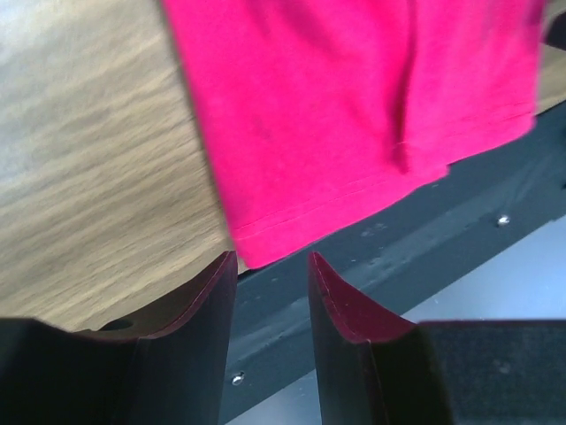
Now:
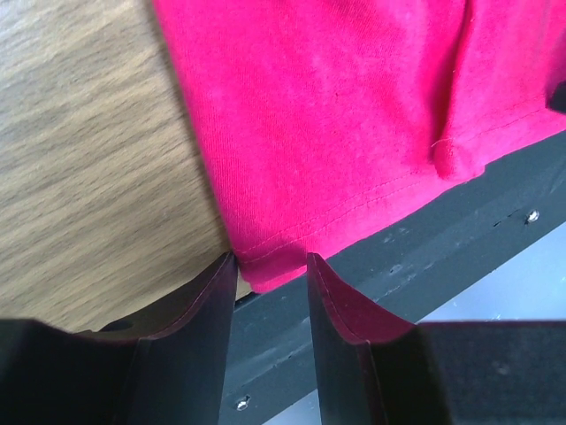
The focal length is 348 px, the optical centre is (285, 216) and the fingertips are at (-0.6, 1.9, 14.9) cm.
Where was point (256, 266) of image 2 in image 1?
[249, 243]
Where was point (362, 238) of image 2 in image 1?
[340, 228]
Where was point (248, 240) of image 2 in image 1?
[242, 220]
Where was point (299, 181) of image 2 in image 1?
[284, 174]
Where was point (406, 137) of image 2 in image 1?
[372, 141]
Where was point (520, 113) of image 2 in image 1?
[472, 124]
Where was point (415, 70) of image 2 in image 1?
[375, 87]
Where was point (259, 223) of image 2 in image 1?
[251, 206]
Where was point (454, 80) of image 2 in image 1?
[406, 94]
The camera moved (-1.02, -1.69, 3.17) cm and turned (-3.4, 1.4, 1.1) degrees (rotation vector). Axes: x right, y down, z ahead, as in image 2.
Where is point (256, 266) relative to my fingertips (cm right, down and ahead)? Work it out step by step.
Same point in image 1: (249, 243)
Lens distortion: small
Corrected for the turn = (249, 243) rotated by (3.4, -1.4, -1.1) degrees = (241, 223)
Disparity in y = 223 - 266 = -43 px
Pixels from centre = 223 - 216 = 7 px
Depth = (focal length * move down - pixels from centre * move ahead) / disparity = (348 * (-1.69) - 7 * 3.17) / (-43) = (-588.12 - 22.19) / (-43) = -610.31 / (-43) = 14.2 cm
Right of the camera = (x - centre x) * depth / focal length = (256 - 285) * 14.2 / 348 = -1.2 cm
Down from the camera = (y - centre y) * depth / focal length = (266 - 216) * 14.2 / 348 = 2.0 cm
Offset = (right, down, depth) - fingertips = (-1.2, 2.0, 14.2) - (-0.6, 1.9, 14.9) = (-0.6, 0.1, -0.7) cm
Is that point where the fingertips would close? yes
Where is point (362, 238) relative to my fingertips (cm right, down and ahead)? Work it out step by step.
Same point in image 1: (340, 228)
Lens distortion: small
Corrected for the turn = (340, 228) rotated by (3.4, -1.4, -1.1) degrees = (331, 206)
Disparity in y = 206 - 238 = -32 px
Pixels from centre = 206 - 216 = -10 px
Depth = (focal length * move down - pixels from centre * move ahead) / disparity = (348 * (-1.69) - (-10) * 3.17) / (-32) = (-588.12 - (-31.7)) / (-32) = -556.42 / (-32) = 17.4 cm
Right of the camera = (x - centre x) * depth / focal length = (362 - 285) * 17.4 / 348 = 3.9 cm
Down from the camera = (y - centre y) * depth / focal length = (238 - 216) * 17.4 / 348 = 1.1 cm
Offset = (right, down, depth) - fingertips = (3.9, 1.1, 17.4) - (-0.6, 1.9, 14.9) = (4.5, -0.8, 2.5) cm
Is that point where the fingertips would close? no
